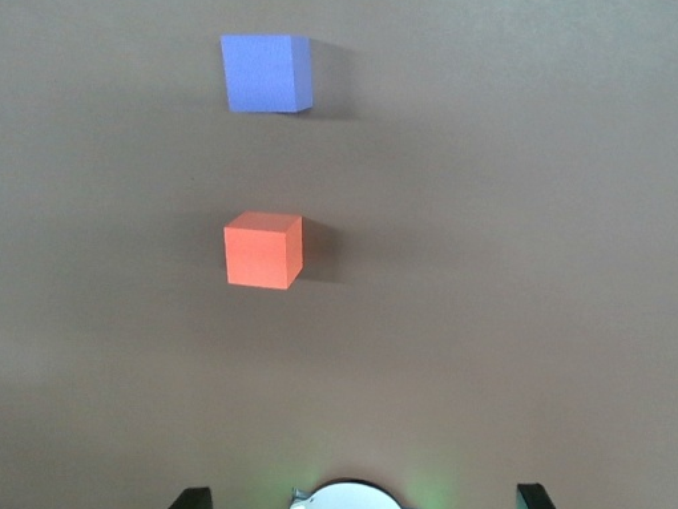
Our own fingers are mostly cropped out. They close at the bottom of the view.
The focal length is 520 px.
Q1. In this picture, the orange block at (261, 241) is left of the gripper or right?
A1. left

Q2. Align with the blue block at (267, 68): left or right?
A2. left

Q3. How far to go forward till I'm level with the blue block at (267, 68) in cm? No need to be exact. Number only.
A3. 30

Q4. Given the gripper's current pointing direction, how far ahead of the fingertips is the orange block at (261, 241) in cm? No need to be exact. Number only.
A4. 35

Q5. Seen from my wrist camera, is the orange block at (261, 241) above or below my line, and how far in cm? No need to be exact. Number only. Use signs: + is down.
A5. -8

